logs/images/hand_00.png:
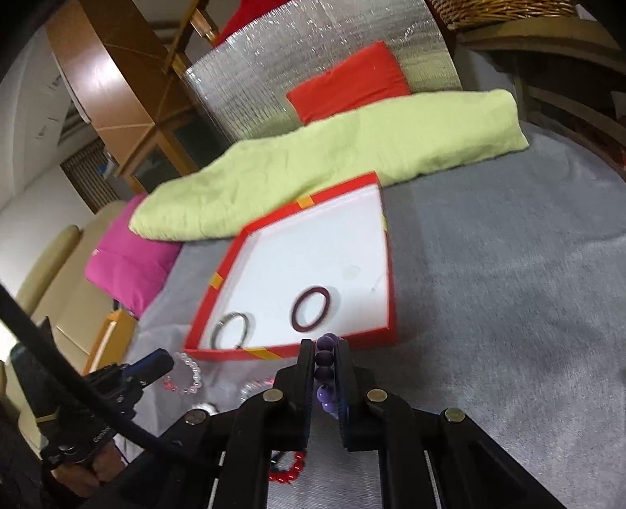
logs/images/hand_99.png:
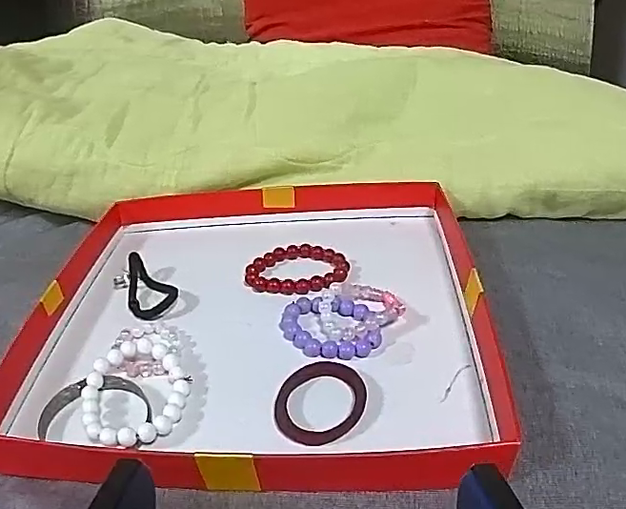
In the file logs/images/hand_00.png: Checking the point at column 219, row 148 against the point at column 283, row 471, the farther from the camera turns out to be the point at column 219, row 148.
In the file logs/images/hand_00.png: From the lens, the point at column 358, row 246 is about 12 inches away.
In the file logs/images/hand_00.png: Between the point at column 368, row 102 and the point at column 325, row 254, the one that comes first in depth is the point at column 325, row 254.
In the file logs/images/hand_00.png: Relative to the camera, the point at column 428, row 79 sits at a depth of 26 inches.
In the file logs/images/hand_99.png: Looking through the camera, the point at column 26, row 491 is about 10 inches away.
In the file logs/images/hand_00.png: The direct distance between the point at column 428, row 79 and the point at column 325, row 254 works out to 31 inches.
